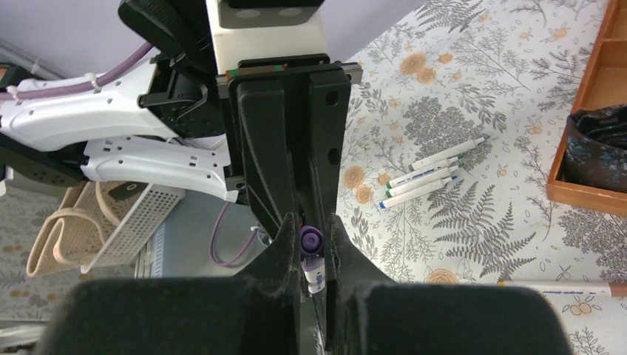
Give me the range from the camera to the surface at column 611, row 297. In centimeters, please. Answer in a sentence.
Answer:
Its depth is about 29.9 centimetres.
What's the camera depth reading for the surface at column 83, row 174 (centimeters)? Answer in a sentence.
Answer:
That's 40.2 centimetres.
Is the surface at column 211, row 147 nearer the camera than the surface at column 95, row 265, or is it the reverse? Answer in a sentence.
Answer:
I'd say the surface at column 211, row 147.
